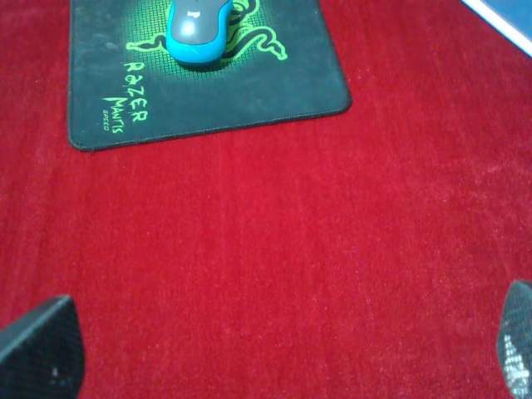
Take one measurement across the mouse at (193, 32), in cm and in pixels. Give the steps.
Real span ≈ 5.4 cm
Edge pixels: (166, 32), (227, 32)
Span in pixels = 227 - 166 = 61 px
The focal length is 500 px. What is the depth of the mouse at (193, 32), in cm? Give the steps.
Distance from the camera = focal length * real span / span in pixels = 500 * 5.4 / 61 = 44.3 cm
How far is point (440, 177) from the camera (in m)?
0.414
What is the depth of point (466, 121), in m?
0.443
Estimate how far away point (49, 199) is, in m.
0.400
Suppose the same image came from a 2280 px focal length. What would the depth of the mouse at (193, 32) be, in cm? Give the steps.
Distance from the camera = focal length * real span / span in pixels = 2280 * 5.4 / 61 = 201.8 cm
